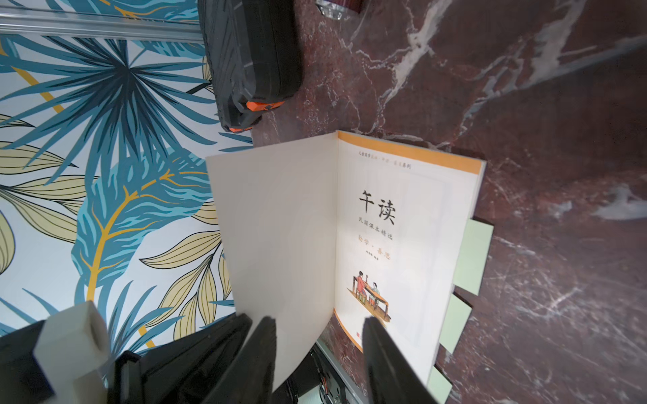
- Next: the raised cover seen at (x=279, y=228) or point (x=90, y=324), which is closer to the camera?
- point (x=90, y=324)
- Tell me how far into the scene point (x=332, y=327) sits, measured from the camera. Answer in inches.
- 15.8in
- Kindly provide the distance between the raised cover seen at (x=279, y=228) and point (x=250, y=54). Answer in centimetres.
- 20.0cm
